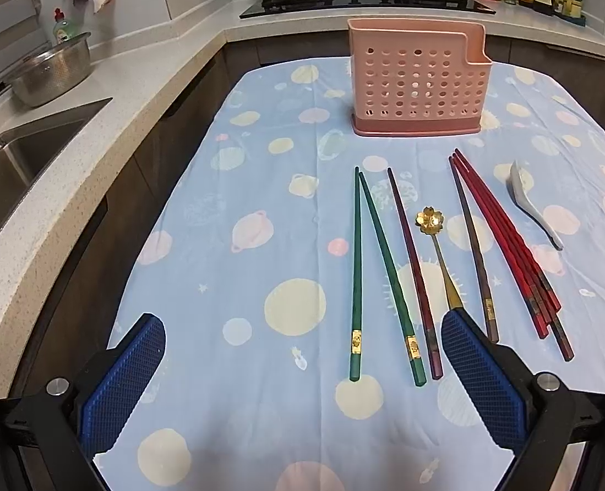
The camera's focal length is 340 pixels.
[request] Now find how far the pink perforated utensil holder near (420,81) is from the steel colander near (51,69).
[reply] My estimate is 32.0 inches.
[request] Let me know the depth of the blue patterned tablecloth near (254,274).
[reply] Roughly 11.9 inches.
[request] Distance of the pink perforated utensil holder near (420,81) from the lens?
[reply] Somewhere near 14.0 inches.
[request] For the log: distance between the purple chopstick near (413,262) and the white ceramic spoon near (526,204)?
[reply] Looks like 6.1 inches.
